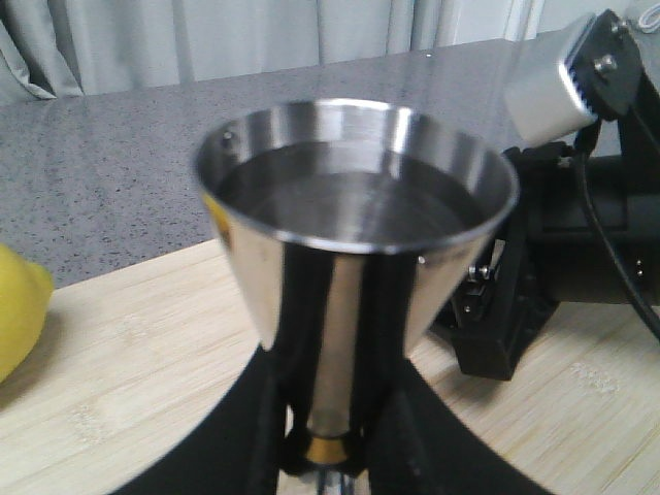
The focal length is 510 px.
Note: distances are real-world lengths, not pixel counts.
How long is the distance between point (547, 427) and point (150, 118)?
1.417ft

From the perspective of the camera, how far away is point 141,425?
20.2cm

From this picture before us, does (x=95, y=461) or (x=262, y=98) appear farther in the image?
(x=262, y=98)

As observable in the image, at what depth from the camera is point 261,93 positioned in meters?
0.57

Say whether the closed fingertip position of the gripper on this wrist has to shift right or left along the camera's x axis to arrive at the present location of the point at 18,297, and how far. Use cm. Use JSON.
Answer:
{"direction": "left", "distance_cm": 11.7}

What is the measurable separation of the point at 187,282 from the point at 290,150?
0.640ft

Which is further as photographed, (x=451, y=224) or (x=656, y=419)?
(x=656, y=419)

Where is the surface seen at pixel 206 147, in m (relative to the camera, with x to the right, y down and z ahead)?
(-0.020, -0.013, 0.082)

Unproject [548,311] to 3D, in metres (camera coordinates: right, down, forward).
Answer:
(0.092, 0.036, 0.217)

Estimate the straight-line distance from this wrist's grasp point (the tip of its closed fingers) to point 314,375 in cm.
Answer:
3.9

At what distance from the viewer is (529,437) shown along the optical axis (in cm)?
20.7

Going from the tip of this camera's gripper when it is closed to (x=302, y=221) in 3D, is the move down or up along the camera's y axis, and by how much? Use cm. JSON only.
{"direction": "up", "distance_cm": 3.4}

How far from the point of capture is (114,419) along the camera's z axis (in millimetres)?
203

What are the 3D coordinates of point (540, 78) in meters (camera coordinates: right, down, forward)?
(0.070, -0.049, 0.170)

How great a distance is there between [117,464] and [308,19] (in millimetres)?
571

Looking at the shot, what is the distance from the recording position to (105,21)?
20.17 inches

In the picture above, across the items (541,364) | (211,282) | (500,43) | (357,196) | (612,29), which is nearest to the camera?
(357,196)

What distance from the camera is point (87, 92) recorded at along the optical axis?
0.54 metres

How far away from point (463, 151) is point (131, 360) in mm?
193

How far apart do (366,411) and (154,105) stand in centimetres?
50.3

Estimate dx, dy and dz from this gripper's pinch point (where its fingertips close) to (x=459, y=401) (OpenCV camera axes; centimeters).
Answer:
(5.6, 4.2, 10.3)

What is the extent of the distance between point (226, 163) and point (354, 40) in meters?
0.66

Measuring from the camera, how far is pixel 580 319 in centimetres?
26.5

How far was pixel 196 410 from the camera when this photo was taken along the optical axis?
20.9 centimetres

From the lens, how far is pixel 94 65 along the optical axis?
52.3 cm

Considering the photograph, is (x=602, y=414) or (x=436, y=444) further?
(x=602, y=414)

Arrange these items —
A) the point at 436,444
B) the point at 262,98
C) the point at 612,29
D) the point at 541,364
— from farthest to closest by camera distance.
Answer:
the point at 262,98, the point at 541,364, the point at 612,29, the point at 436,444
